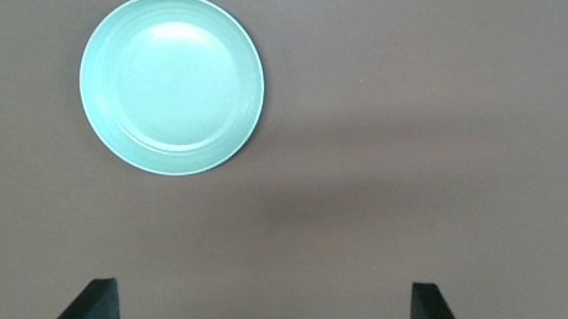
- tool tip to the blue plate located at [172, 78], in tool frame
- Left by 12.9 centimetres; up by 5.1 centimetres; forward by 39.8 centimetres
